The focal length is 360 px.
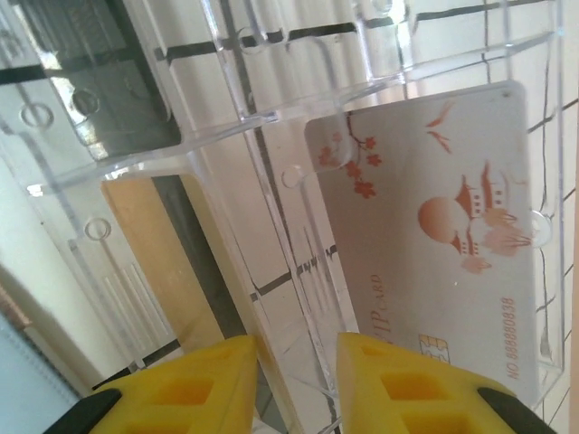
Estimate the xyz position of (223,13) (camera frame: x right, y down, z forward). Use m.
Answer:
(-0.024, -0.076, 0.129)

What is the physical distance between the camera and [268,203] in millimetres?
152

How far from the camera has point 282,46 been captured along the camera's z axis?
14.6cm

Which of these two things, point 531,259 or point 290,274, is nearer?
point 531,259

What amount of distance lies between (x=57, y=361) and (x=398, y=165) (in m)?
0.118

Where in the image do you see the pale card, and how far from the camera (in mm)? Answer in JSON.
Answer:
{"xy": [426, 226], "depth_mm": 91}

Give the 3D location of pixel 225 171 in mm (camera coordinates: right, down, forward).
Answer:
(-25, -19, 139)

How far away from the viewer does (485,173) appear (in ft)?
0.252

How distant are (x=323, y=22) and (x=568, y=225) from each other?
1.315 feet

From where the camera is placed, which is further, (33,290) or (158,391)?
(33,290)

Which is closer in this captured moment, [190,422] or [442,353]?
[190,422]

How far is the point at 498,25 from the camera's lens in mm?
250

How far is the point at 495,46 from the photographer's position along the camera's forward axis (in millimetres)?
251

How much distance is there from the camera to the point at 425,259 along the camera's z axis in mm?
96

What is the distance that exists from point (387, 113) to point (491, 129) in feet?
0.073

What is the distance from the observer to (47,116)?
0.102m

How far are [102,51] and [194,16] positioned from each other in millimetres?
35

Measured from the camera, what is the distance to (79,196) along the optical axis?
109mm
